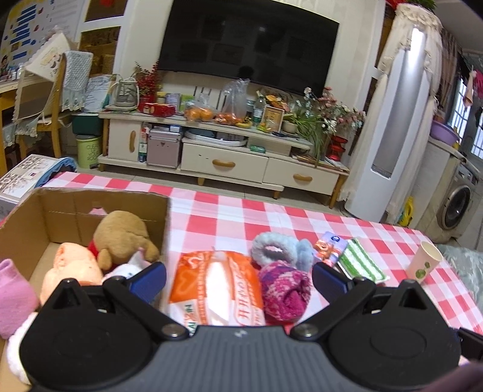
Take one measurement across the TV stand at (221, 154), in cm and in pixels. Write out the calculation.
Actual span ≈ 34.0 cm
Edge pixels: (217, 180), (226, 125)
Apparent span = √((226 − 217)² + (180 − 125)²) = 56 px
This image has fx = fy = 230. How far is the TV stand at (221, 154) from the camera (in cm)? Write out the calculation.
Distance from the camera = focal length × actual span / apparent span = 230 × 34.0 / 56 = 139.6 cm
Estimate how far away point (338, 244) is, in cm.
36.3
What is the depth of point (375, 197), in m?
1.370
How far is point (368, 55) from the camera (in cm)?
120.9
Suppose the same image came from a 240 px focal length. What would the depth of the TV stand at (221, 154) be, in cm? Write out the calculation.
Distance from the camera = focal length × actual span / apparent span = 240 × 34.0 / 56 = 145.7 cm
